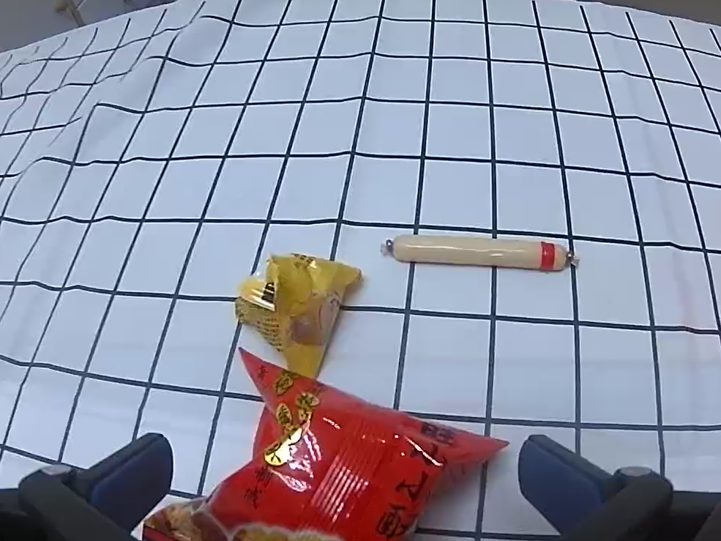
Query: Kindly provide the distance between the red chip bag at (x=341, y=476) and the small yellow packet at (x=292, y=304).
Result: about 0.077 metres
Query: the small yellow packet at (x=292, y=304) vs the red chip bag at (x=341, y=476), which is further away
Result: the small yellow packet
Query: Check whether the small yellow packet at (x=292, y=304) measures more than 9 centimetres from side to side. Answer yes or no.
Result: no
